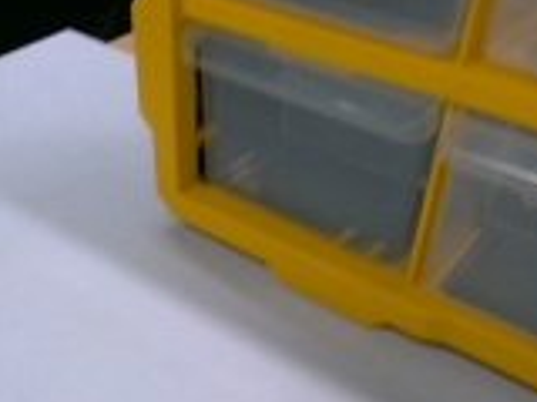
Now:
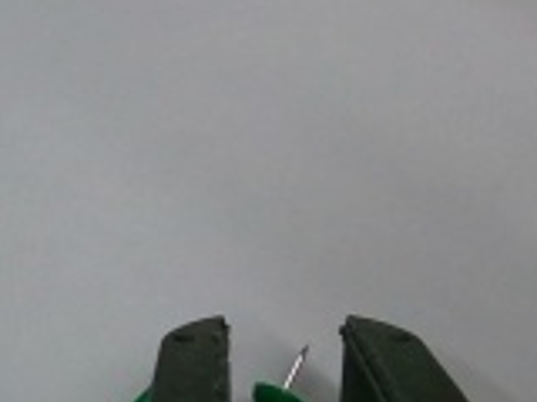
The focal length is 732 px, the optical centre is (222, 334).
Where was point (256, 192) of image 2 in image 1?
out of view
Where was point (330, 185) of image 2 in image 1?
out of view
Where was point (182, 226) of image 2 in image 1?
out of view
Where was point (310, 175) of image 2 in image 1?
out of view
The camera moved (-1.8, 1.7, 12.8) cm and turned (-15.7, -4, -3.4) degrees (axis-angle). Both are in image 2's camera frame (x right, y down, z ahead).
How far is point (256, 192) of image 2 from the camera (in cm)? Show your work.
In image 1: out of view, so can't triangulate
Estimated depth: about 13.5 cm
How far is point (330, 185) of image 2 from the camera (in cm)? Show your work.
In image 1: out of view, so can't triangulate
Estimated depth: about 13.6 cm
